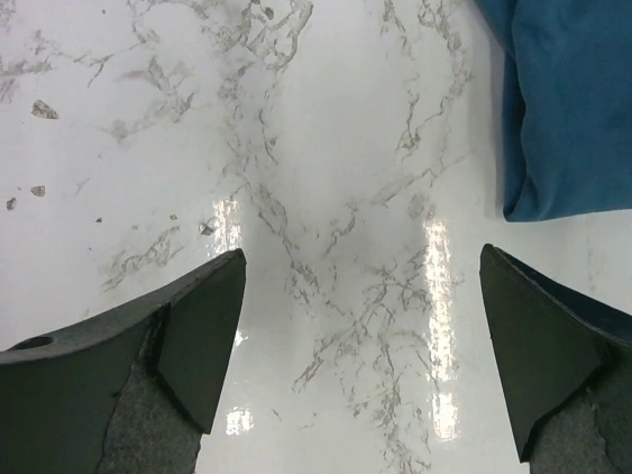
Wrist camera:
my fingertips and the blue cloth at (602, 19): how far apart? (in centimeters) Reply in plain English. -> 14.2 cm from the fingertips.
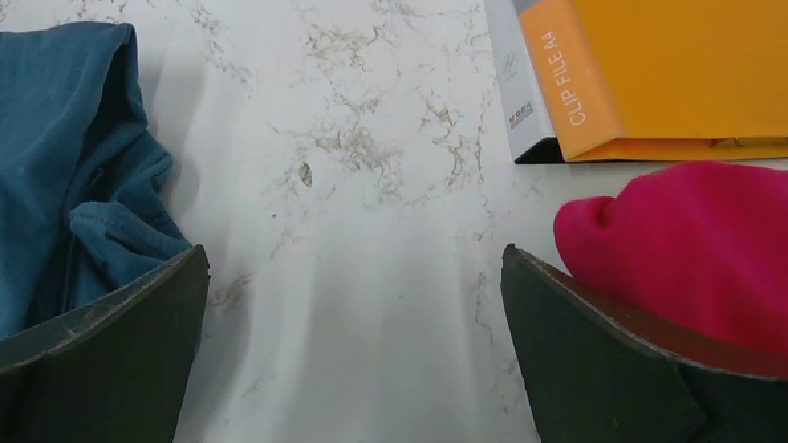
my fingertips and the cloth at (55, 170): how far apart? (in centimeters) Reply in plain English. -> 12.0 cm from the fingertips.
